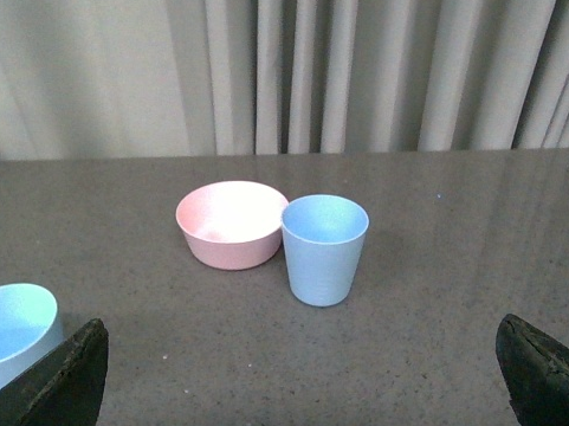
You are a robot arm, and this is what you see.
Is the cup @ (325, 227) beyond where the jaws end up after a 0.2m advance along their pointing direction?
Yes
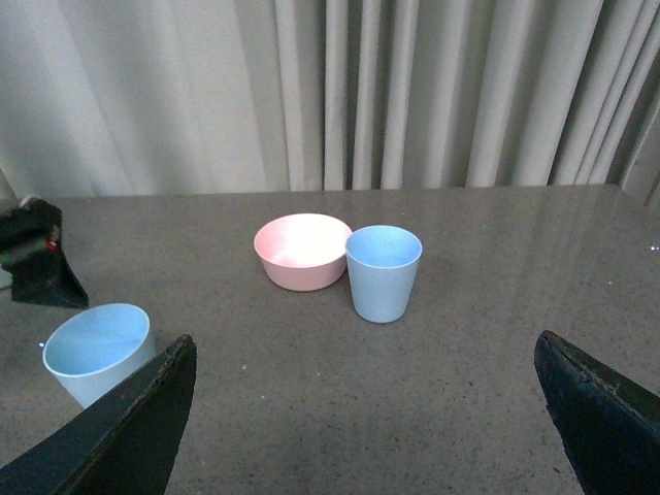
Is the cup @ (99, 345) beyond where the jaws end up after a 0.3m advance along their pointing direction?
No
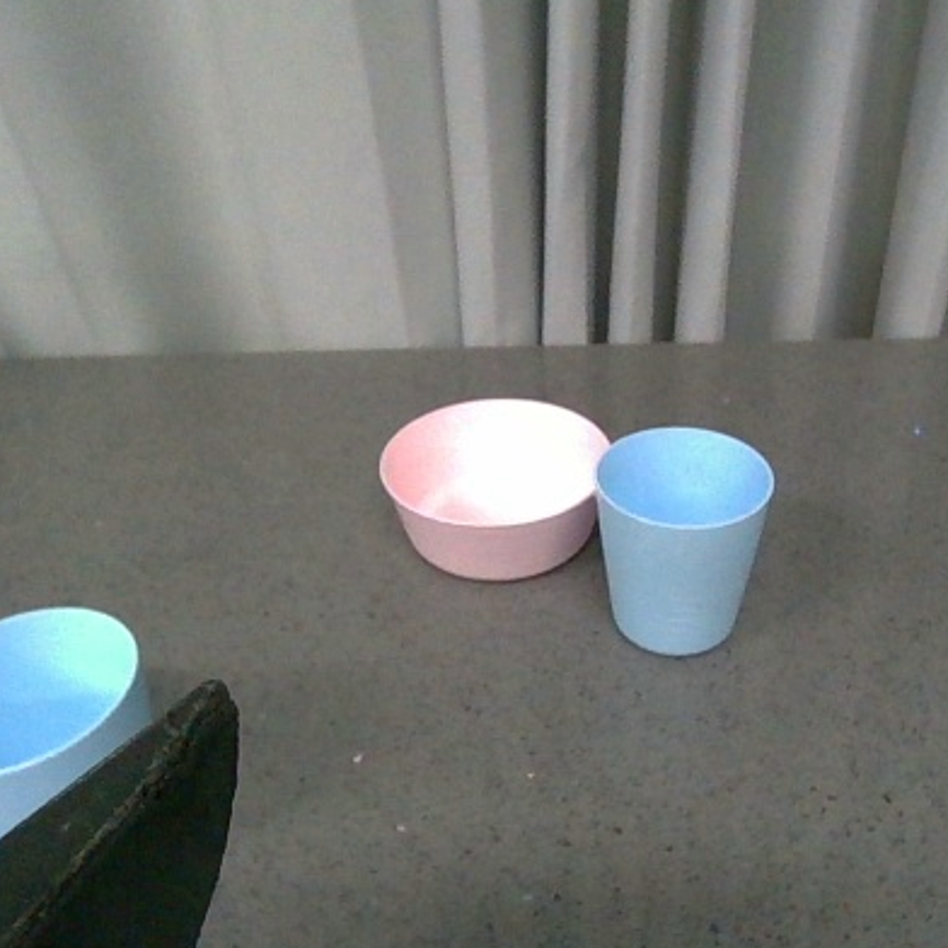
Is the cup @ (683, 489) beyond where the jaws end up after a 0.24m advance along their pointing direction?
Yes
